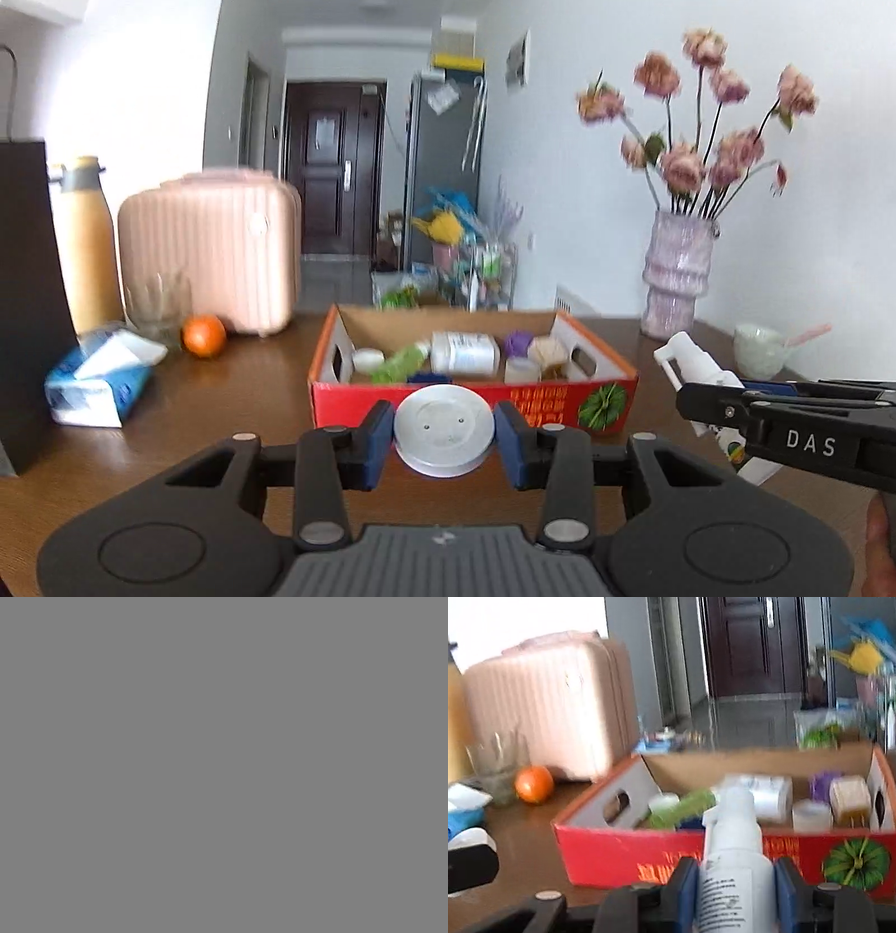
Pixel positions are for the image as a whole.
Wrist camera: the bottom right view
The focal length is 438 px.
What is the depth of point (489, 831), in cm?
56.2
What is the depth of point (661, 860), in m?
0.385
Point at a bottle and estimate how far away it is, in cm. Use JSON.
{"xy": [736, 892], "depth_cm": 11.9}
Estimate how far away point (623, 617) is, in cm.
305.7
